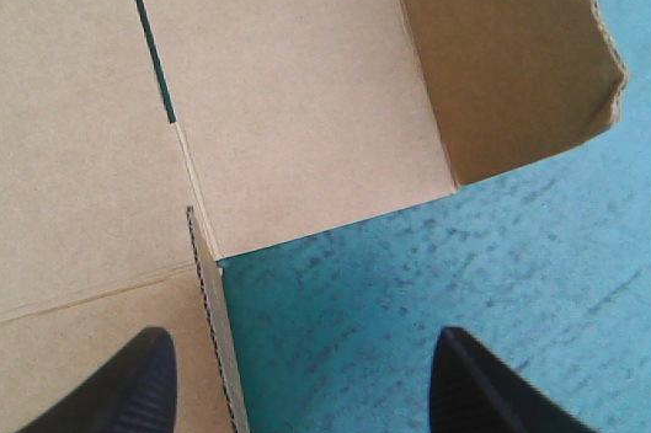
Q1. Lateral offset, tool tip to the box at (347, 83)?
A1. right: 20mm

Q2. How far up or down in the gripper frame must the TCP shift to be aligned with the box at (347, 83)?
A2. up: 35mm

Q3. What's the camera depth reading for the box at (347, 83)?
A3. 246mm

